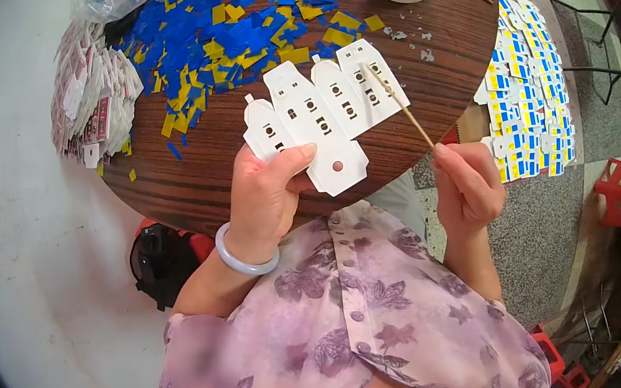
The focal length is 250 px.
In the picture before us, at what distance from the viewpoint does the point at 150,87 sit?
12.44 inches

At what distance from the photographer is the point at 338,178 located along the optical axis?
0.236 m

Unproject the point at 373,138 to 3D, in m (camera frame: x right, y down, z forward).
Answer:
(0.074, -0.065, 0.285)

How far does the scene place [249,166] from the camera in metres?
0.226

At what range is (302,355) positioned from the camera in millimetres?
184

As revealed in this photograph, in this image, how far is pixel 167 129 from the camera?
322 millimetres

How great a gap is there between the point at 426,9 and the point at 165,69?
1.281 ft

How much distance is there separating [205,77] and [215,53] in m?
0.037

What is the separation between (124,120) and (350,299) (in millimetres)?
403

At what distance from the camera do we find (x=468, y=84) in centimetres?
25.2

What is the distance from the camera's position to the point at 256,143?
0.742 feet

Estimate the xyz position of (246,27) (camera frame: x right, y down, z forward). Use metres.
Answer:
(-0.093, -0.225, 0.280)

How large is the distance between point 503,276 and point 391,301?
1.236m

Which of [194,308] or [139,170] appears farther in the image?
[139,170]

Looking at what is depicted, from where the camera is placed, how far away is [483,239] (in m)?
0.254

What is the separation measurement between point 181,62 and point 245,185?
0.246m

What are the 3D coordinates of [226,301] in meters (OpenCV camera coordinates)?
(-0.100, 0.128, 0.266)

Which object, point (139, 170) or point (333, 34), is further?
point (139, 170)

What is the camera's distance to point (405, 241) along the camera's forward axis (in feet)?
1.310

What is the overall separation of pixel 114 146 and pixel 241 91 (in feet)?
0.794
